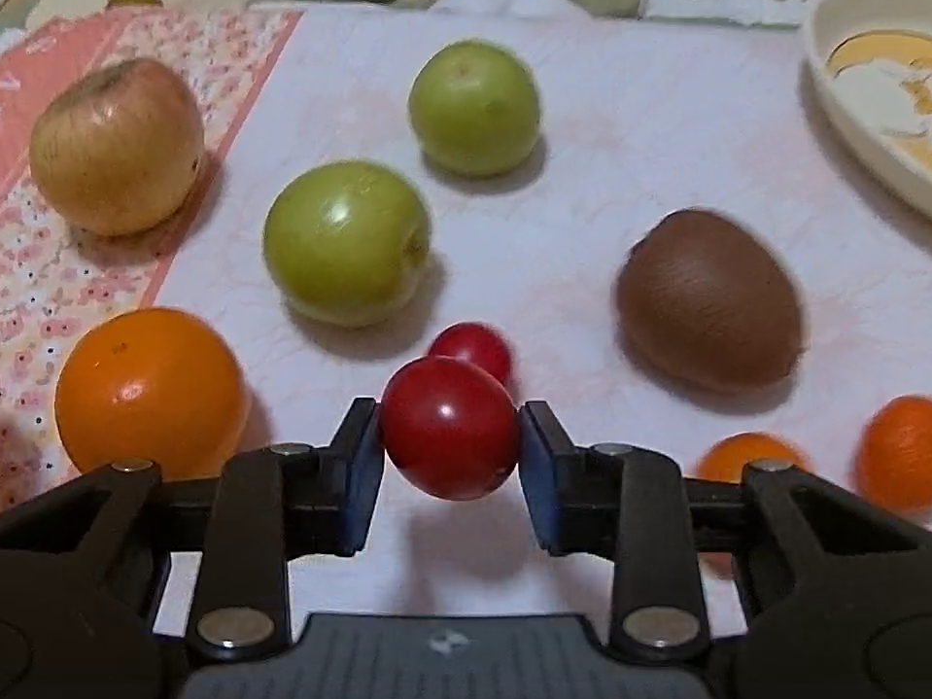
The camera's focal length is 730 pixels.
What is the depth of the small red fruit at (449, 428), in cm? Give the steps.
Real size ≈ 2.7 cm
Edge pixels: (449, 358), (449, 500)
Size in the image = 500 - 358 = 142 px
Distance from the camera = focal length * real size / size in the image = 730 * 2.7 / 142 = 13.9 cm
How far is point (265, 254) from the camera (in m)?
0.225
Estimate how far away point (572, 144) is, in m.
0.298
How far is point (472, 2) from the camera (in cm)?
63.8
